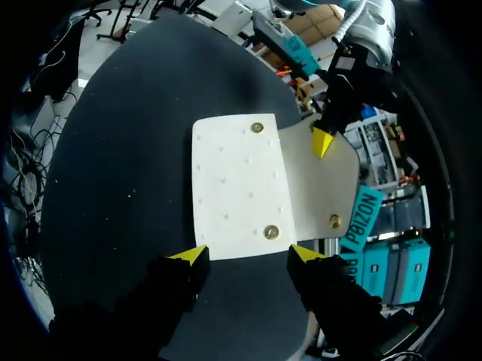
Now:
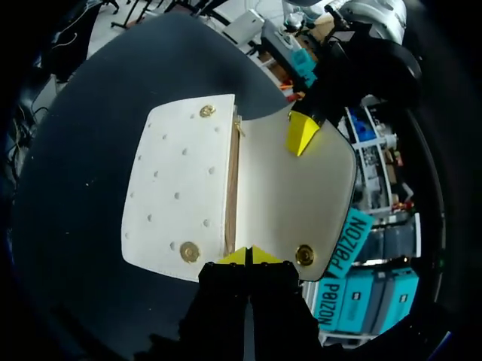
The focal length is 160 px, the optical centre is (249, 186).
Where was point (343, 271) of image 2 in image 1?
[359, 246]
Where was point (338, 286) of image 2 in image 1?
[357, 260]
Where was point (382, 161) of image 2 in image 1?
[385, 137]
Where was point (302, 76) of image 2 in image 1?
[298, 62]
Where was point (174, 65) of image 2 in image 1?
[188, 70]
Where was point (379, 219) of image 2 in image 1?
[388, 194]
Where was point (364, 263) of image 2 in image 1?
[378, 237]
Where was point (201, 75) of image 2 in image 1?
[215, 77]
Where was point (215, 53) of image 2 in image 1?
[221, 52]
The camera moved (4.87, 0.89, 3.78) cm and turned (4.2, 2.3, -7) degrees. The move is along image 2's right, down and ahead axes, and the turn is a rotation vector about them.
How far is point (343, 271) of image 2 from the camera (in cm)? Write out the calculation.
Same point in image 1: (359, 246)
Lens distortion: too large to triangulate
Estimated depth ≈ 62.6 cm
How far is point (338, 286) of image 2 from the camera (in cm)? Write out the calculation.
Same point in image 1: (357, 260)
Lens distortion: too large to triangulate
Estimated depth ≈ 63.1 cm
